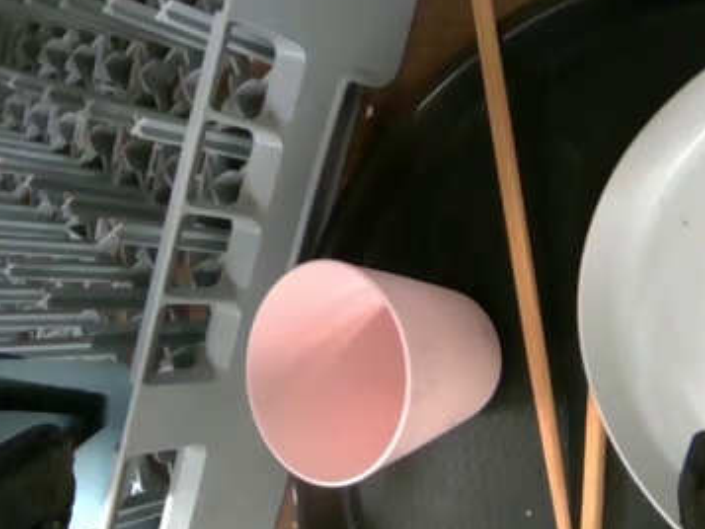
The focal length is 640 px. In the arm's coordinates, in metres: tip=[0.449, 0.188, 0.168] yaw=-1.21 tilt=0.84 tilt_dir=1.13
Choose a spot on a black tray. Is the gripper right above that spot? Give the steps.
Black tray: at (447, 522)
Spot straight below the gripper: (668, 377)
Gap right in the picture ≈ -0.096 m
Gap up in the picture ≈ -0.068 m
Picture right, in the arm's axes = (cos(yaw), sin(yaw)) = (cos(-1.21), sin(-1.21)) = (0.353, -0.936)
Picture up, in the arm's axes = (-sin(yaw), cos(yaw)) = (0.936, 0.353)
Move = gap right * picture right + gap up * picture up = -0.096 * (0.353, -0.936) + (-0.068) * (0.936, 0.353) = (-0.098, 0.066) m
Goal = tip + move = (0.449, 0.188) + (-0.098, 0.066) = (0.351, 0.254) m
Length of the move = sqrt((-0.098)^2 + 0.066^2) = 0.118 m
Lined up (within 0.02 m)? 0.118 >= 0.02, so no
